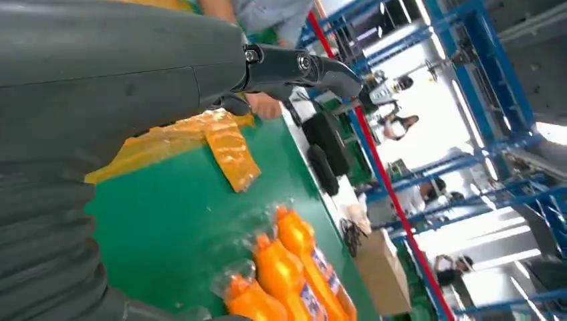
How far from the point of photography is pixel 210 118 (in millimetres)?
542

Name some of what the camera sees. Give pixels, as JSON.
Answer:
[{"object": "yellow sheet", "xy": [200, 136]}]

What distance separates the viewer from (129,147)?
1.181ft
